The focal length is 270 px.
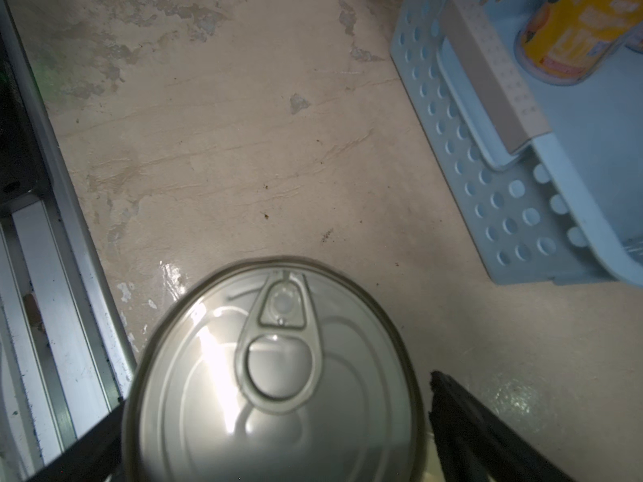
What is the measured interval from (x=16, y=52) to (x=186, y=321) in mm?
313

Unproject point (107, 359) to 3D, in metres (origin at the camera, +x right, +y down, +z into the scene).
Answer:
(-0.136, 0.070, 0.161)

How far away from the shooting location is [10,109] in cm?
18.3

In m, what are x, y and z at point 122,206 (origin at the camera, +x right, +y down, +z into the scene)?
(-0.145, -0.024, 0.185)

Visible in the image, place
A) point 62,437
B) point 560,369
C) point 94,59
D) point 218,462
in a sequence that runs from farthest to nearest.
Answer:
point 94,59, point 560,369, point 62,437, point 218,462

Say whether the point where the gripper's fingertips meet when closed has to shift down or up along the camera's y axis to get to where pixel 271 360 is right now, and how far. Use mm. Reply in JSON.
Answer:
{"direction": "up", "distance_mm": 21}

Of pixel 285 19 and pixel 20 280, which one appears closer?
pixel 20 280

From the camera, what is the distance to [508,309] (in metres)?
0.191

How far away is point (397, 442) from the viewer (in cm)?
7.0

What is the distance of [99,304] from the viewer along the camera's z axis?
0.168 metres

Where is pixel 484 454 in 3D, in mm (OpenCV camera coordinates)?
(41, 51, 73)

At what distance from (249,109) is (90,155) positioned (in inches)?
4.98

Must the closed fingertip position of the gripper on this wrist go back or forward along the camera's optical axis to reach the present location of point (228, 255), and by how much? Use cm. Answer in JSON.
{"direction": "forward", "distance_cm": 8.8}

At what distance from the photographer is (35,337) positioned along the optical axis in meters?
0.159

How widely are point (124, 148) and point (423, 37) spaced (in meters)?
0.228

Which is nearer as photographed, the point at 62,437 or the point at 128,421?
the point at 128,421

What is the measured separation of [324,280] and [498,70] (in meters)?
0.127

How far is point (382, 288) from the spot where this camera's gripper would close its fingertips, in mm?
105

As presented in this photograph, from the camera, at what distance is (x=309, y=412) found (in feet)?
0.226

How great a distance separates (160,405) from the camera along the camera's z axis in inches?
2.56

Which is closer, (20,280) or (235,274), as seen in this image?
(235,274)

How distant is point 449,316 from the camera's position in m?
0.187

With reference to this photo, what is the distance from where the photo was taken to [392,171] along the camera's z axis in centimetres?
21.0

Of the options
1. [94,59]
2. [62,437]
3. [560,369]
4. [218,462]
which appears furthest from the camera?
[94,59]

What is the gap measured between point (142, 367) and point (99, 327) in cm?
14.0

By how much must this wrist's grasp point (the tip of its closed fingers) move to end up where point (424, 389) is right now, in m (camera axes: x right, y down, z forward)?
(0.070, 0.035, 0.079)

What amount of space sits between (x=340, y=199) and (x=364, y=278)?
0.056 metres
